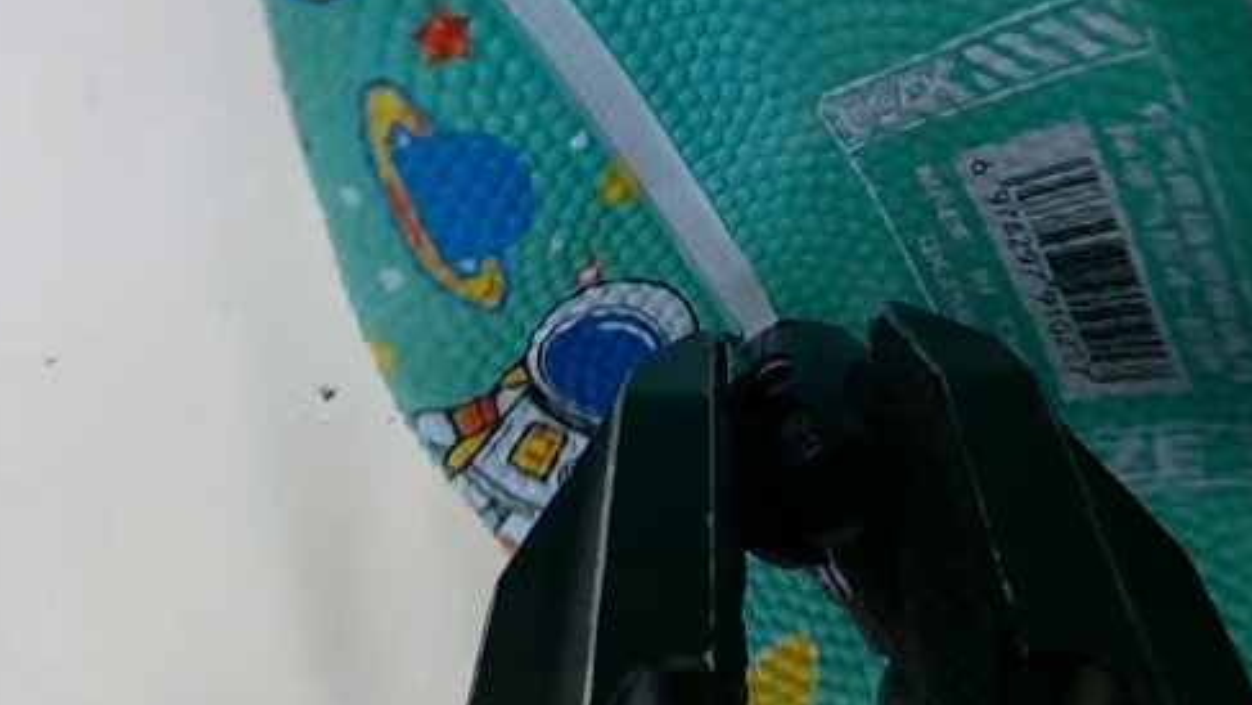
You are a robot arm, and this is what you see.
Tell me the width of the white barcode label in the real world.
About 1.1 cm
